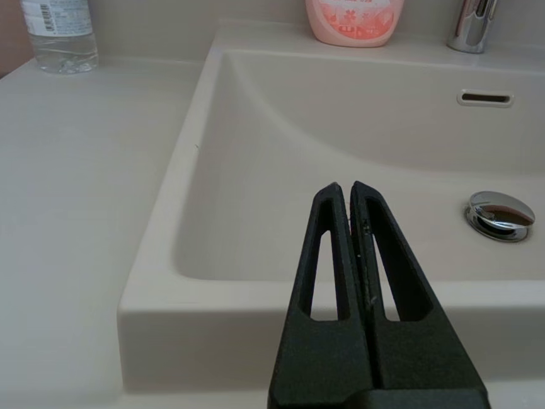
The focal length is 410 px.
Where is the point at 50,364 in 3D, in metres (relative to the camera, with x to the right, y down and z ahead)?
(-0.107, 0.078, 0.205)

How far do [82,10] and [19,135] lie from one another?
0.174 m

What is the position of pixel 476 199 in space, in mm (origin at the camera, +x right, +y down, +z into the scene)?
(213, -5, 408)

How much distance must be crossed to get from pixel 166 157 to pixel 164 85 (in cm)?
15.1

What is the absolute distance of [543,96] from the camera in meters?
0.437

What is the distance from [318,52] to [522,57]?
262 millimetres

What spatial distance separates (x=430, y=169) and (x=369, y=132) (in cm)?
8.7

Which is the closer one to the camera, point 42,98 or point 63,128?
point 63,128

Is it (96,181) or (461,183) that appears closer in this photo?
(96,181)

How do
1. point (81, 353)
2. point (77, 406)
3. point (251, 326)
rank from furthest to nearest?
point (81, 353) > point (77, 406) > point (251, 326)

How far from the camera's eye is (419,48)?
47.1 cm

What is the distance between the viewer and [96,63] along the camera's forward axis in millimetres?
500

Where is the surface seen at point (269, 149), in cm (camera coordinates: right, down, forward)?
(-0.2, -5.5, 41.6)

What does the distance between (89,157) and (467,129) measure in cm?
38.8

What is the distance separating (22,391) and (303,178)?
0.928ft

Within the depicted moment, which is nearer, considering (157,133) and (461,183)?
(157,133)

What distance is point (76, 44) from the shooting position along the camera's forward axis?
0.468m

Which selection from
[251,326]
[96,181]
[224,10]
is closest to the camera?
[251,326]

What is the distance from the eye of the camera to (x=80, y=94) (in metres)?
0.440

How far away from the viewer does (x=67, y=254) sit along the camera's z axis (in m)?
0.261

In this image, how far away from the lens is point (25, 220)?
0.937 feet

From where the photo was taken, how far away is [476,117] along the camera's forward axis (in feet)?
1.463

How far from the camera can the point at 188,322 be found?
16.1cm
